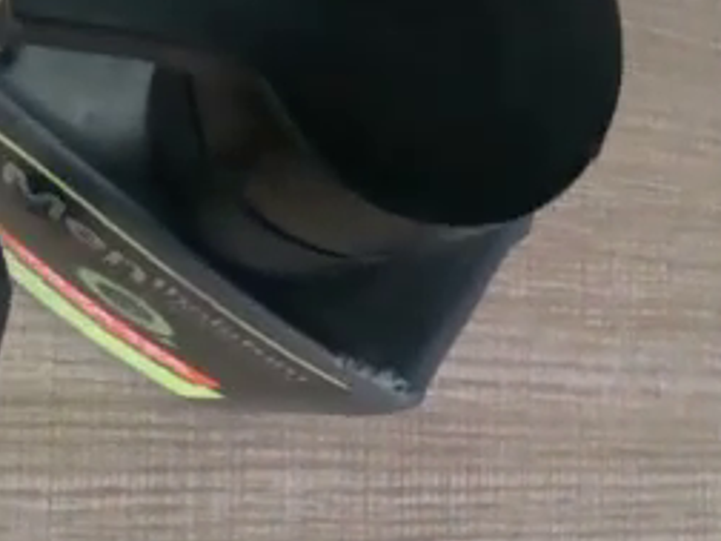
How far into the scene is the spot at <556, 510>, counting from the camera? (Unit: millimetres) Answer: It's 215 mm away.
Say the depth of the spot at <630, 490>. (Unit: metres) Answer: Maybe 0.224 m.
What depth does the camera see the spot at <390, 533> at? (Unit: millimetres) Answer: Maybe 197 mm.
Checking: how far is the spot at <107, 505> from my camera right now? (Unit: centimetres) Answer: Maybe 17.3 cm.
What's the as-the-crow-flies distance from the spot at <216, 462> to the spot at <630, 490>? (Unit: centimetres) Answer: The distance is about 10.3 cm.
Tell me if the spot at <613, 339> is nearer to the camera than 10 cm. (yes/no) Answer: No.
